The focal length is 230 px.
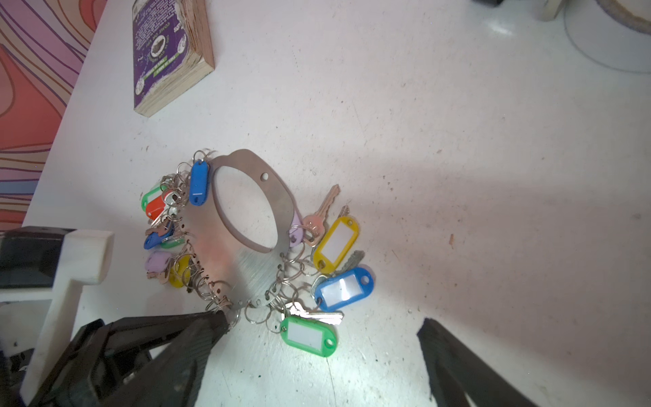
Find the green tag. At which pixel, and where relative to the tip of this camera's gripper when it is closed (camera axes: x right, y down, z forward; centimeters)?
[308,335], offset (-0.3, 5.0, 9.0)

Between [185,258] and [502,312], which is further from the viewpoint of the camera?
[185,258]

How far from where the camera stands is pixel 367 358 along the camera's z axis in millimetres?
166

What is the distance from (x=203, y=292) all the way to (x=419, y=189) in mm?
224

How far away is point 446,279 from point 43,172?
2.356 feet

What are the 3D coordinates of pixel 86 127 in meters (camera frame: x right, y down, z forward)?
(-0.397, -0.123, 0.401)

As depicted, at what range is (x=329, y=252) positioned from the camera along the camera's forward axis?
18.9 centimetres

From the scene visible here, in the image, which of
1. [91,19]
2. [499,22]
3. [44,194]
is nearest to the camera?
[499,22]

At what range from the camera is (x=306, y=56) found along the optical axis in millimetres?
240

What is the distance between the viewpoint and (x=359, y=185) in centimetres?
19.2

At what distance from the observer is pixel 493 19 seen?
0.175 meters

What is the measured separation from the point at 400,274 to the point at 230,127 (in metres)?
0.227

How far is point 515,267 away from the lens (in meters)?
0.143

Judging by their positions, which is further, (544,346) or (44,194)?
(44,194)

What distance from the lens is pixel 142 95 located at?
0.307 meters

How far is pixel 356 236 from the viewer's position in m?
0.184

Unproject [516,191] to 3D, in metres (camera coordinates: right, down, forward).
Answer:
(0.134, -0.007, 0.150)

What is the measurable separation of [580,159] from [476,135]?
0.184ft
